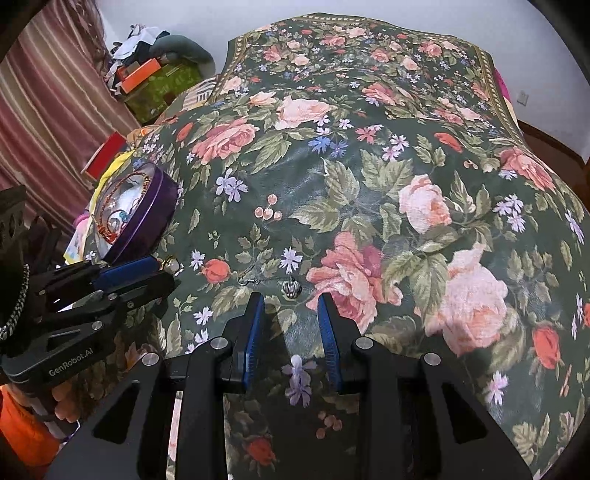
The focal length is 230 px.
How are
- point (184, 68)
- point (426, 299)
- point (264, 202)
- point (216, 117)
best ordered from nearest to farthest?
point (426, 299), point (264, 202), point (216, 117), point (184, 68)

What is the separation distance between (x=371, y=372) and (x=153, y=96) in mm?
1697

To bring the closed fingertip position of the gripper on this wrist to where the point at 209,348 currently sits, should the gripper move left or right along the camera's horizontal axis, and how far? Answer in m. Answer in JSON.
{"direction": "left", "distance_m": 0.029}

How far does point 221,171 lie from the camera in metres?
0.161

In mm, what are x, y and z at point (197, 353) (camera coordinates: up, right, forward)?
(-39, -32, 71)

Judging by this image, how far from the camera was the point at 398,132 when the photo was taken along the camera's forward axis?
0.132m

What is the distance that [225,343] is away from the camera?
77mm

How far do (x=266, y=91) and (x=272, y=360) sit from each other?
0.828 feet

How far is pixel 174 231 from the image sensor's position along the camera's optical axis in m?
0.177

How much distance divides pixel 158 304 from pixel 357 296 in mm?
140

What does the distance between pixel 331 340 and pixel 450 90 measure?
21.66 inches

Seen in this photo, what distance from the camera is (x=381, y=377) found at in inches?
2.29

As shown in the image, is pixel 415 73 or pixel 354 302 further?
pixel 415 73

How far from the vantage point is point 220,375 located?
0.065 metres

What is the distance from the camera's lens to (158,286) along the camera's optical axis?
14.0 centimetres

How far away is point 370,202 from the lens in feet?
0.420

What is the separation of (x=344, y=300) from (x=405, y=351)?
0.046 meters

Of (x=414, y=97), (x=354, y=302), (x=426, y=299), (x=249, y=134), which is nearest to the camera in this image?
(x=426, y=299)

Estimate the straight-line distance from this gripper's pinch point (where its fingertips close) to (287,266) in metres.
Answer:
0.025

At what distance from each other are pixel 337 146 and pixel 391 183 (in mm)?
44

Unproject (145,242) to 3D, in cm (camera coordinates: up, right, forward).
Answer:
(0.1, -12.3, 16.9)

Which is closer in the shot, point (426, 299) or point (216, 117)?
point (426, 299)

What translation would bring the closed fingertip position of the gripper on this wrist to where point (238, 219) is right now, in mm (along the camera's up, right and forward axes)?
(53, -35, 25)

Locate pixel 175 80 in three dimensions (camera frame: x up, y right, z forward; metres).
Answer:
(1.110, -0.759, 1.110)

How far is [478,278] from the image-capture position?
0.077 m

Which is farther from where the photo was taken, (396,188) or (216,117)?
(216,117)

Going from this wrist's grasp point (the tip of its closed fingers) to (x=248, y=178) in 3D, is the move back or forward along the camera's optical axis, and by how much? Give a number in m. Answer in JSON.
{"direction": "forward", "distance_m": 0.023}
